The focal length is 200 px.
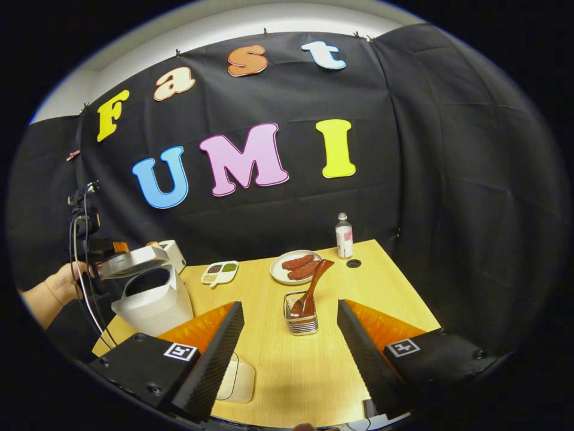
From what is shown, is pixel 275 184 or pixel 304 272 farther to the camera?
pixel 275 184

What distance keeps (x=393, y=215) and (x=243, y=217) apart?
76.6 cm

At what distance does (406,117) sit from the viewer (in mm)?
690

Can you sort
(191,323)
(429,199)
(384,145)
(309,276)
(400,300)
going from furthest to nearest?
(384,145), (429,199), (309,276), (400,300), (191,323)

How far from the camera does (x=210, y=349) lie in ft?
0.224

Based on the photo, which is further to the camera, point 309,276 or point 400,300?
point 309,276

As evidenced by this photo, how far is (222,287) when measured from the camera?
65.2 centimetres

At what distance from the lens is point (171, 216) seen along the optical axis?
84.2 cm

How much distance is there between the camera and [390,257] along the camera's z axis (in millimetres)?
975

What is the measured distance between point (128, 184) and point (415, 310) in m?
1.319

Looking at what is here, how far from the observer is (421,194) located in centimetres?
73.6

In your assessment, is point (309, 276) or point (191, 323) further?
point (309, 276)

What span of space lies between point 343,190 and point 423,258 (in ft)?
1.871

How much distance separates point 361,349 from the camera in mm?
74

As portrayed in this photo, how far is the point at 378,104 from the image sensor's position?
73.4 centimetres

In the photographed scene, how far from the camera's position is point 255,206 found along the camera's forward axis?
33.76 inches

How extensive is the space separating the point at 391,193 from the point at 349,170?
0.271 meters

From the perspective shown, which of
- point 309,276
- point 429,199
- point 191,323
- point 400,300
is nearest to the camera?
point 191,323

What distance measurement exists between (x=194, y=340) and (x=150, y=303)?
0.426 meters

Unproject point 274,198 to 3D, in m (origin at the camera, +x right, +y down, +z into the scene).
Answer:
(-0.055, -0.086, 0.850)

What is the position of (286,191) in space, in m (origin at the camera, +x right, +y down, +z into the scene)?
(-0.001, -0.122, 0.843)

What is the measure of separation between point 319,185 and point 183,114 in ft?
2.505

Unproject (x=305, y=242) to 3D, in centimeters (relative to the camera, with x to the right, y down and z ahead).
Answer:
(9.2, 14.7, 92.3)
